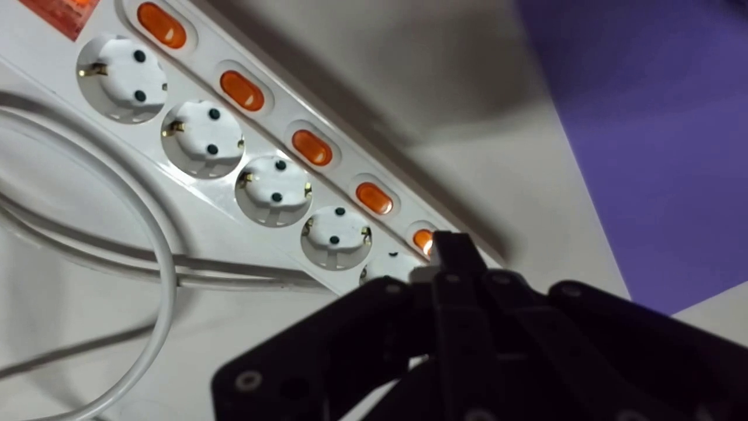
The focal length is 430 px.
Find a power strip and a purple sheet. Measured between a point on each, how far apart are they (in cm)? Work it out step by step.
Power strip: at (281, 171), depth ≈ 23.4 cm
Purple sheet: at (645, 57), depth ≈ 24.3 cm
Offset across the image ≈ 21.4 cm
Depth offset = 24.3 − 23.4 = 0.9 cm
Straight-line distance = √(offset across the image² + depth offset²) = √(21.4² + 0.9²) = 21.4 cm
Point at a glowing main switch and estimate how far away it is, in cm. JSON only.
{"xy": [237, 86], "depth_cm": 20.1}
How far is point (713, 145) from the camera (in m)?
0.267
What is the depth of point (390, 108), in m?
0.245
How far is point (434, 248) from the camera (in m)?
0.159
